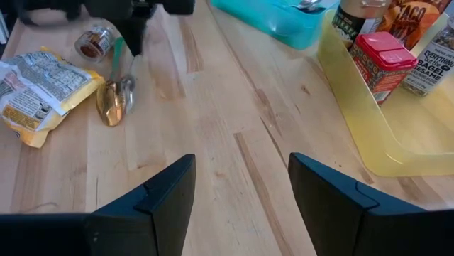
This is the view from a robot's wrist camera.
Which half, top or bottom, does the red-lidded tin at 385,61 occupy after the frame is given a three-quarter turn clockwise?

top

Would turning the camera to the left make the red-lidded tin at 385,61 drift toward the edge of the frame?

yes

